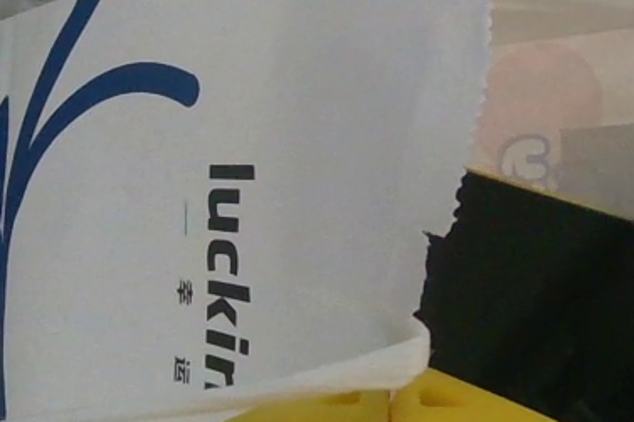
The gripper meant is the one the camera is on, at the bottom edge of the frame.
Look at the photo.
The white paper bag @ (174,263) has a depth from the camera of 125 mm.
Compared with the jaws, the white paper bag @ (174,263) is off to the left.
